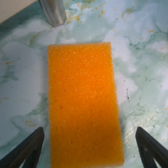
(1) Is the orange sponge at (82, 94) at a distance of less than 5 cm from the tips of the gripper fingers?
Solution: Yes
